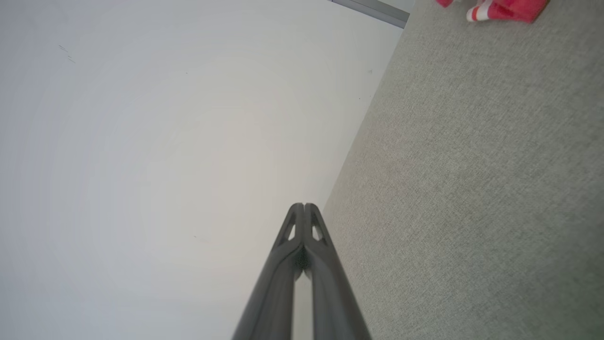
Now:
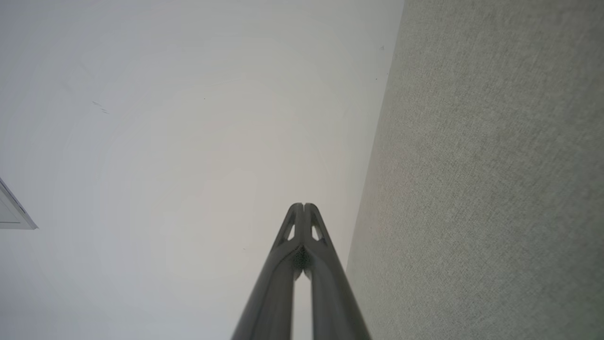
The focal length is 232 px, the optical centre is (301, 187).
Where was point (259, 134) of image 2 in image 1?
[236, 123]
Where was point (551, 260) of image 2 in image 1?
[483, 285]
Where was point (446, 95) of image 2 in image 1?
[422, 129]
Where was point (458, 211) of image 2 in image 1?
[414, 232]
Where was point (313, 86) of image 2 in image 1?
[299, 89]
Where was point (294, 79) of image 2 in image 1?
[283, 77]
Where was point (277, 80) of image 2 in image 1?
[266, 75]
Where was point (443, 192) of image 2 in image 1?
[403, 213]
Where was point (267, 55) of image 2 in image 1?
[261, 47]
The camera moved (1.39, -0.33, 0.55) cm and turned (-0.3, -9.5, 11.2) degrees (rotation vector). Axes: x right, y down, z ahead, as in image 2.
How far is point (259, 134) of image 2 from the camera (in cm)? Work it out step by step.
In image 1: (236, 123)
Lens distortion: small
Without the rotation = (236, 123) rotated by (0.3, 9.5, -11.2) degrees = (265, 134)
Shift in x = 265 − 259 = 6 px, too small to triangulate
Estimated depth ≈ 60.9 cm
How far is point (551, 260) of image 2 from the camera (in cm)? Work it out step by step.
In image 1: (483, 285)
Lens distortion: too large to triangulate
Estimated depth ≈ 11.0 cm
